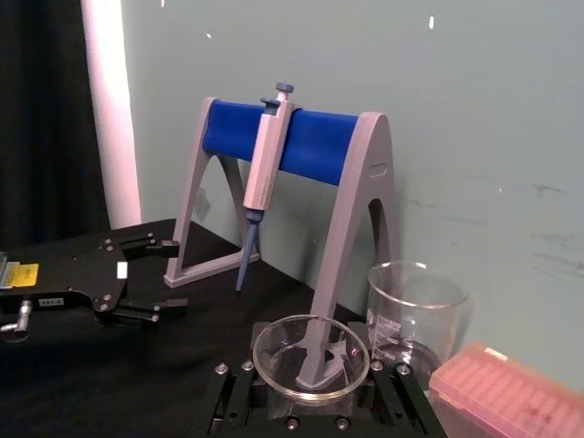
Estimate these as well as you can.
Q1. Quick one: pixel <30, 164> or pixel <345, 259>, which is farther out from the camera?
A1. pixel <30, 164>

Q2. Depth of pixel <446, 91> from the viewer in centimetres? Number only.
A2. 37.9

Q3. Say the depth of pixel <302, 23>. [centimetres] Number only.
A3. 50.4

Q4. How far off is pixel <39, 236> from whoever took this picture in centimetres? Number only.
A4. 93.2

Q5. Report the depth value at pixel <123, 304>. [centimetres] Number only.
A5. 32.5

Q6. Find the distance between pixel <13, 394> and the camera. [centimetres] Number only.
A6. 36.7

